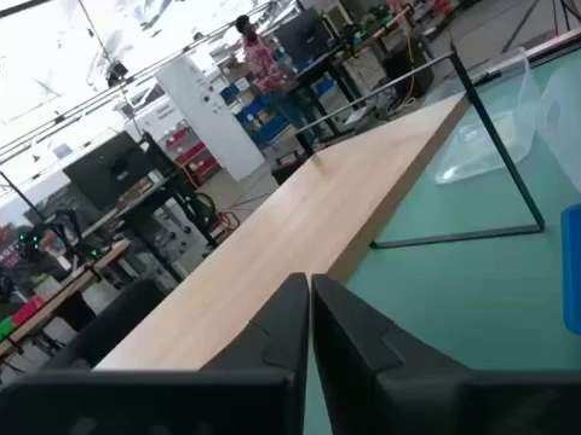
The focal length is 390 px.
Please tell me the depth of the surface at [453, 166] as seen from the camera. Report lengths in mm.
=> 534 millimeters
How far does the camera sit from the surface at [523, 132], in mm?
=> 489 millimeters
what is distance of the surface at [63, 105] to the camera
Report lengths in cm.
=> 329.6 centimeters
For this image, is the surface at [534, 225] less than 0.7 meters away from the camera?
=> yep
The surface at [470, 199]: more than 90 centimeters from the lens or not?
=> nope
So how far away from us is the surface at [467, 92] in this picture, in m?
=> 0.338 meters
